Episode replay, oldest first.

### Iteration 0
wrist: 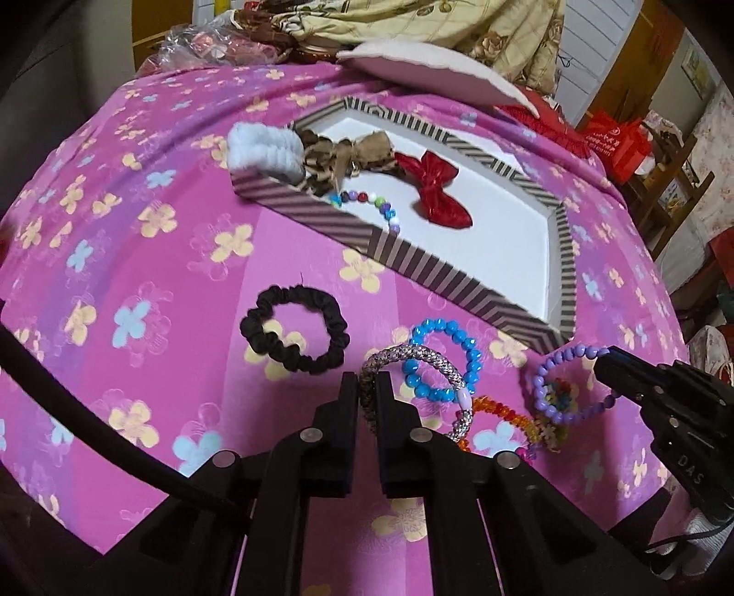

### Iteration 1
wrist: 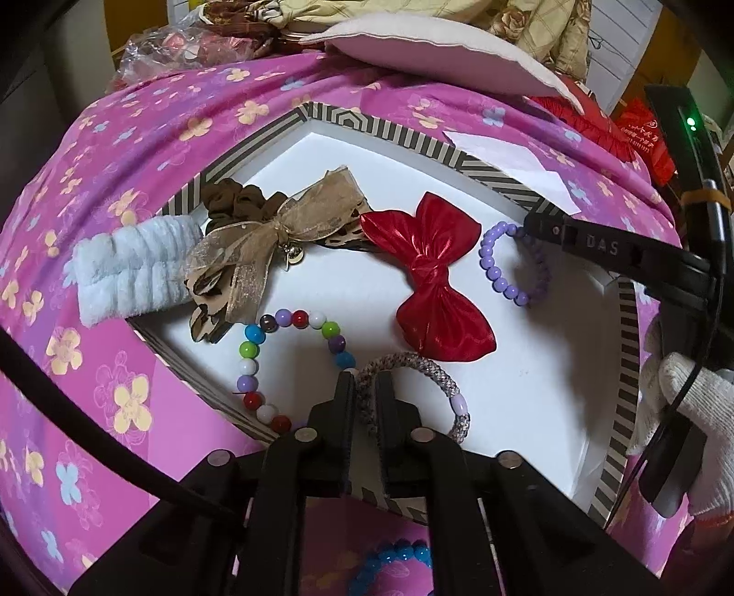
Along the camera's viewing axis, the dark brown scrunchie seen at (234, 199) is 15.8 centimetres out.
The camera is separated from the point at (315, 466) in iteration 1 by 6.8 centimetres.
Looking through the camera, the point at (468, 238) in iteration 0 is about 26.2 centimetres away.
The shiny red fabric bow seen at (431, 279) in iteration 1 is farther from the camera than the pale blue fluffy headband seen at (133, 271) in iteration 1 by 5.2 centimetres.
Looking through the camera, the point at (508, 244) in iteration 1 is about 19.9 centimetres away.
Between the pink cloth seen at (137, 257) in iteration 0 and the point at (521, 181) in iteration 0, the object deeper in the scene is the point at (521, 181) in iteration 0.
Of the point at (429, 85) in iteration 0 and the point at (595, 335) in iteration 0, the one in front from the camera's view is the point at (595, 335) in iteration 0.
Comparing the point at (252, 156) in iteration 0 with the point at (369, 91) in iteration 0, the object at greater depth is the point at (369, 91) in iteration 0.
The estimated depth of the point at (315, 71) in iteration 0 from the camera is 43.5 centimetres.
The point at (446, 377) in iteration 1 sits 14.6 centimetres from the camera.
